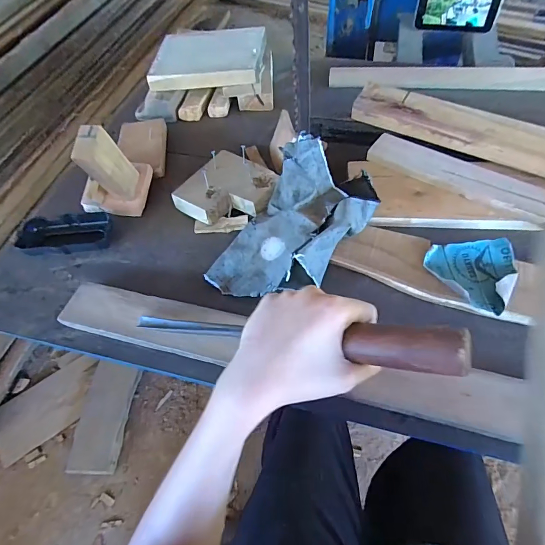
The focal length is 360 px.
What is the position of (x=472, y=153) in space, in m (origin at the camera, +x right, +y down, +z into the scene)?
(0.267, -0.159, 0.486)

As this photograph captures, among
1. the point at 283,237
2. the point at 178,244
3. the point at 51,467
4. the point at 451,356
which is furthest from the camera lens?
the point at 51,467

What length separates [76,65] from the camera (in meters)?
1.411

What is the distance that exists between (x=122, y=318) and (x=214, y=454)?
181 mm

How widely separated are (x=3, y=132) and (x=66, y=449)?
1016 mm

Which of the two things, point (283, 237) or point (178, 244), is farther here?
point (178, 244)

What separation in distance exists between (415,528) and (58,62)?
1741mm

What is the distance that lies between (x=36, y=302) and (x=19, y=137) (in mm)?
1135

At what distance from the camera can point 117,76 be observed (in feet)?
5.101

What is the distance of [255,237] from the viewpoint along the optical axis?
0.413 m

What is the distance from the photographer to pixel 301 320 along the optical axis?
24.7 centimetres

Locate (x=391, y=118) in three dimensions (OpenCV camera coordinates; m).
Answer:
(0.164, -0.213, 0.504)

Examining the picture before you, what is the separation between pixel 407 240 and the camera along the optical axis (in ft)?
1.360

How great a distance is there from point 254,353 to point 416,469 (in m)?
0.499

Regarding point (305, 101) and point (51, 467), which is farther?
point (51, 467)

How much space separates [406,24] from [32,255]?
2.672 feet

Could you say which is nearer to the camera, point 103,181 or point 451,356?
point 451,356

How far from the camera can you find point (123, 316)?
0.378 m

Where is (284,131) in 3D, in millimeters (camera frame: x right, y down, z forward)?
(17, -190, 490)

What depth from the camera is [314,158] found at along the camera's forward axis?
0.428 meters

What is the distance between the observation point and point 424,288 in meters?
0.384

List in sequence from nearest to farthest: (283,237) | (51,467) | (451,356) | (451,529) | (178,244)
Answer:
(451,356) → (283,237) → (178,244) → (451,529) → (51,467)

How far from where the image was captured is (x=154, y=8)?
1.781m
